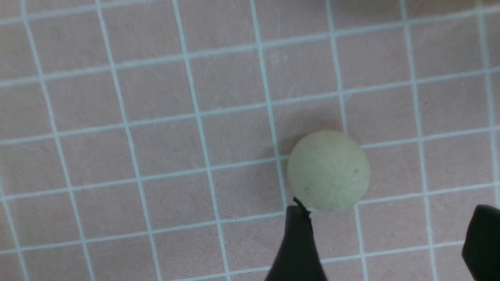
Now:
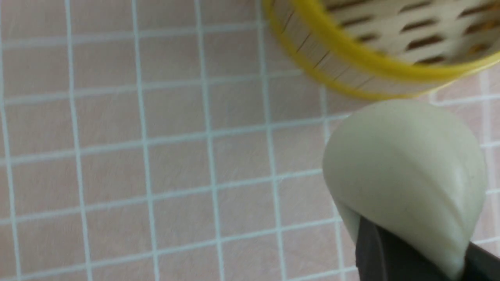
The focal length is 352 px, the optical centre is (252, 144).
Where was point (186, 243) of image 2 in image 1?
[241, 162]
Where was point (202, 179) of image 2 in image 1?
[257, 91]
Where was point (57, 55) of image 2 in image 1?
out of view
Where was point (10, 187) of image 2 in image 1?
[48, 99]
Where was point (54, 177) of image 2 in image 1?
[92, 88]
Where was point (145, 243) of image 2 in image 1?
[197, 159]
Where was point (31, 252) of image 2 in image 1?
[80, 167]
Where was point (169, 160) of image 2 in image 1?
[218, 67]
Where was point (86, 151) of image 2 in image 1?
[123, 57]
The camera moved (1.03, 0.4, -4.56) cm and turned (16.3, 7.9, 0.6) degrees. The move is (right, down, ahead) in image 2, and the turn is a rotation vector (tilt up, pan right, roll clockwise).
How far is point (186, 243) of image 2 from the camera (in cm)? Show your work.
Match in image 1: (241, 162)
Lens distortion: small
With the camera's turn undone = (241, 162) rotated by (-16.3, -7.9, -0.6) degrees = (190, 268)
Disparity in y = 268 - 243 = 25 px
Pixels from centre = 268 - 144 = 124 px
Depth = (focal length * move down - pixels from centre * move ahead) / disparity = (352 * 0.4 - 124 * (-4.56)) / 25 = (140.8 - (-565.44)) / 25 = 706.24 / 25 = 28.2 cm
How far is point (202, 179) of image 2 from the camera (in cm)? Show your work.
Match in image 1: (257, 91)
Lens distortion: small
With the camera's turn undone = (257, 91) rotated by (-16.3, -7.9, -0.6) degrees = (208, 192)
Disparity in y = 192 - 179 = 13 px
Pixels from centre = 192 - 144 = 48 px
Depth = (focal length * move down - pixels from centre * move ahead) / disparity = (352 * 0.4 - 48 * (-4.56)) / 13 = (140.8 - (-218.88)) / 13 = 359.68 / 13 = 27.7 cm
